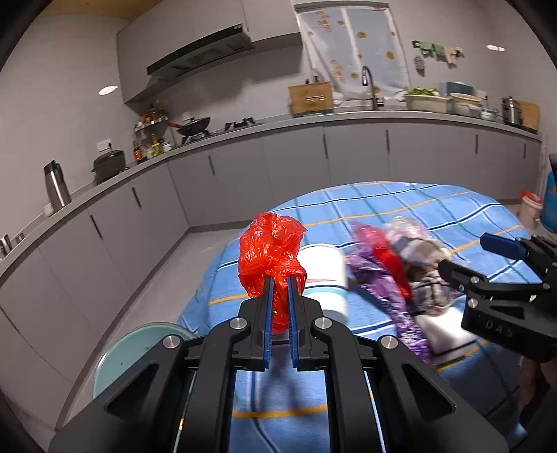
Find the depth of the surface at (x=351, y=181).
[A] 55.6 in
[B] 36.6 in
A
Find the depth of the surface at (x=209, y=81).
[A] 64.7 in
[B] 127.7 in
A
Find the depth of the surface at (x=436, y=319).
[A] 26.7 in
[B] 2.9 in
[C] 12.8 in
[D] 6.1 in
D
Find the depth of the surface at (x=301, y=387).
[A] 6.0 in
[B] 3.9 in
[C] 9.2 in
A
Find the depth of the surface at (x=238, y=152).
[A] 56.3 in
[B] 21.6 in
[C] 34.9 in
A
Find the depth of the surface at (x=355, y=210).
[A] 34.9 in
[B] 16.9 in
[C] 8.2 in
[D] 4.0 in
B
